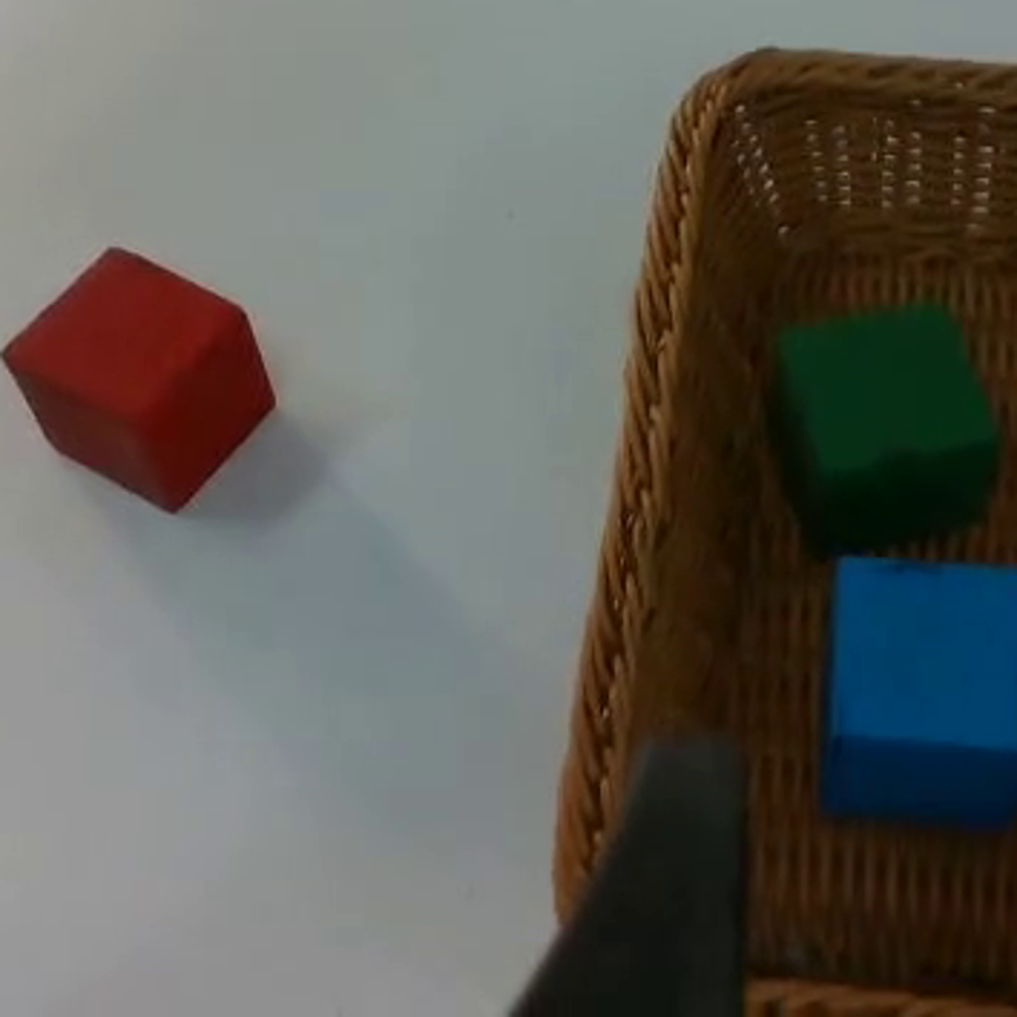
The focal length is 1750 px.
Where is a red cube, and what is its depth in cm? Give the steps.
Position in the image: (139, 372)
Edges: (63, 294), (228, 459)
Span in pixels = sqrt((228 - 63)**2 + (459 - 294)**2) = 233 px
Real span ~ 6.8 cm
Distance = focal length * real span / span in pixels = 1750 * 6.8 / 233 = 51.1 cm
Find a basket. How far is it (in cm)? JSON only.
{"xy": [1012, 73], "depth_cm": 53.2}
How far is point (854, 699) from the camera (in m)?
0.418
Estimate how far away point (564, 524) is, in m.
0.521
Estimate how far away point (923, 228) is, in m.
0.559
